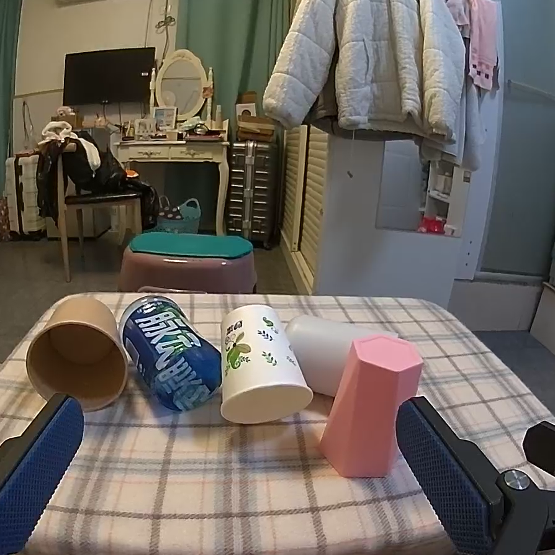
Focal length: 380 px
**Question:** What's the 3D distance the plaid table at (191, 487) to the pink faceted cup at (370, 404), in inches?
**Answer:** 5.3 in

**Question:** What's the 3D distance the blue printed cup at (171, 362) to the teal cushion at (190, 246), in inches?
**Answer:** 26.1 in

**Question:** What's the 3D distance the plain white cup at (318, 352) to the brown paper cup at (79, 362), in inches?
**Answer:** 9.1 in

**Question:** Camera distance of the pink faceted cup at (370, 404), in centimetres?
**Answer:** 23.4 cm

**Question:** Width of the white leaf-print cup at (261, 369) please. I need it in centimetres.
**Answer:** 5.9 cm

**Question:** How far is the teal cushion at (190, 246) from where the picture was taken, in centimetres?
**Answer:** 93.0 cm

